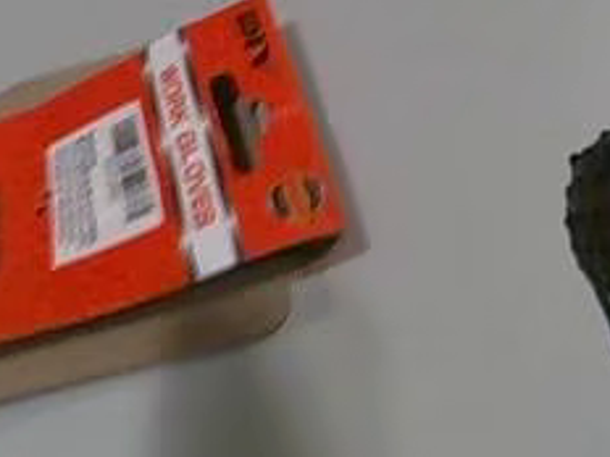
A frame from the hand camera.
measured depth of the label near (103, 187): 191 mm
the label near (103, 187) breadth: 20 mm
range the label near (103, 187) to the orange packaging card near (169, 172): 13 mm
